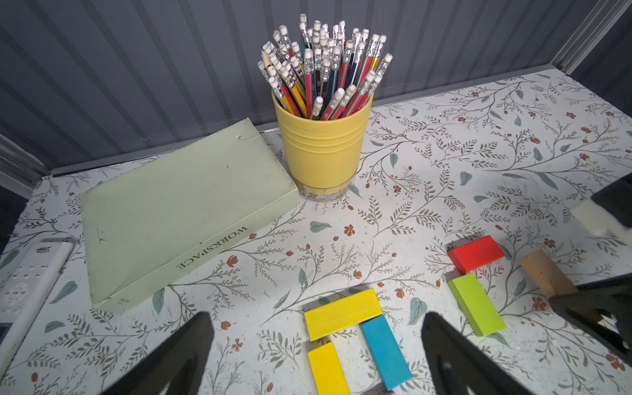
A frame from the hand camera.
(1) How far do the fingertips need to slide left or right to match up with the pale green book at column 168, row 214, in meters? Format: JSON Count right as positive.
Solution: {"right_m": -0.204}
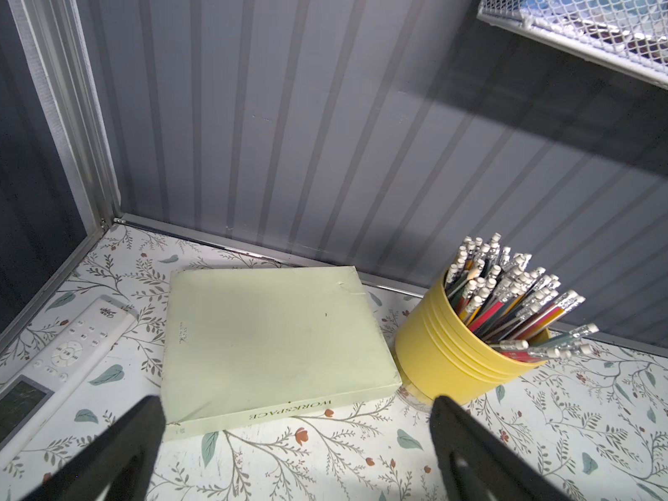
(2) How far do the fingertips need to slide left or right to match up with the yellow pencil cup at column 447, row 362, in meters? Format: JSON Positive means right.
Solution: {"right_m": 0.158}
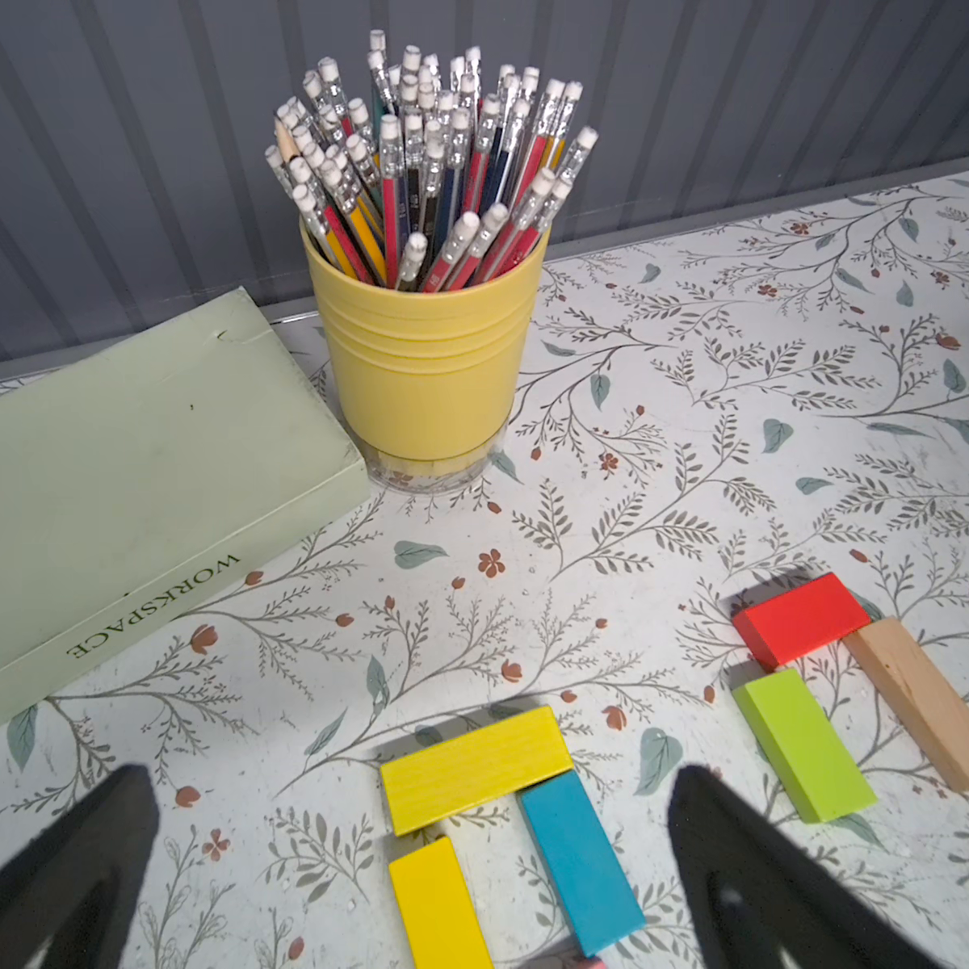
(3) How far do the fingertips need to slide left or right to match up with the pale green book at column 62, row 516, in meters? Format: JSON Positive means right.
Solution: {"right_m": -0.196}
